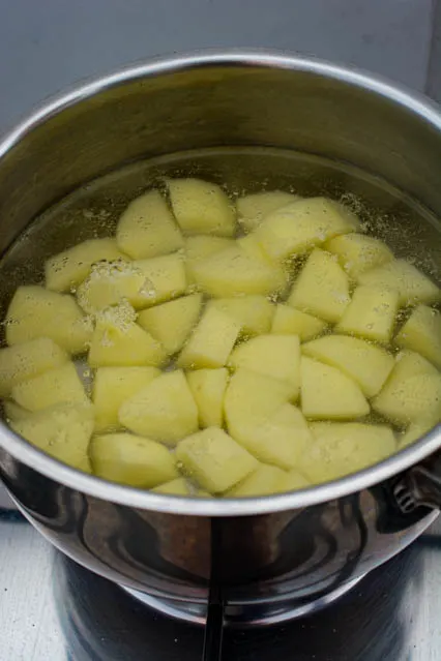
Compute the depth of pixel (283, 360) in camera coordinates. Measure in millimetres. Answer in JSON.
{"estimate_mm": 593}
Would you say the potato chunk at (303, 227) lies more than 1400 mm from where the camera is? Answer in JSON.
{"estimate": false}
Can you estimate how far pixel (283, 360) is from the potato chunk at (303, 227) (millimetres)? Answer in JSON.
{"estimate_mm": 82}
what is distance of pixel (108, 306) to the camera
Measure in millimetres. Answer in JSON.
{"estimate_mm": 628}
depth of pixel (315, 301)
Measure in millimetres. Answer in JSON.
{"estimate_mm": 621}
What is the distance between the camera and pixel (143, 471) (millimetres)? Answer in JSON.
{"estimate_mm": 550}
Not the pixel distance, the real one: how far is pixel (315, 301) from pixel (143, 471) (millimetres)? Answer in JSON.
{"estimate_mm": 129}
